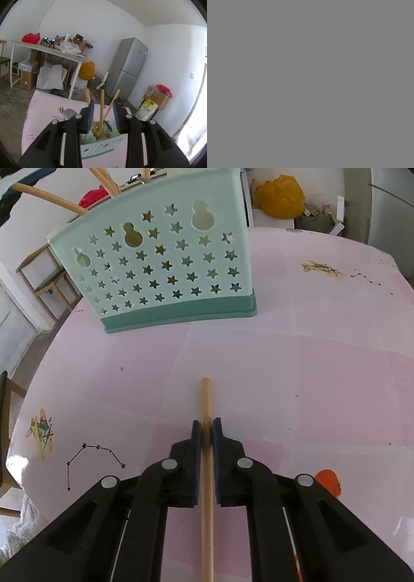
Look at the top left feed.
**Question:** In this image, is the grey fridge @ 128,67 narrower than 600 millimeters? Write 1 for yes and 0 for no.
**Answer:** 0

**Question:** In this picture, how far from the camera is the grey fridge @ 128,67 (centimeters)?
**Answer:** 183 centimeters

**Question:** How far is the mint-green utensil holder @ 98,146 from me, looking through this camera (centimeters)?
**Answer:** 15 centimeters

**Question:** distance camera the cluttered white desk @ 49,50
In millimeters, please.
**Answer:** 666 millimeters

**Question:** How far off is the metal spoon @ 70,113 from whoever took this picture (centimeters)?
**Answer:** 20 centimeters

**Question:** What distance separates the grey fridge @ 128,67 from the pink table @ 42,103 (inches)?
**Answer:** 72 inches

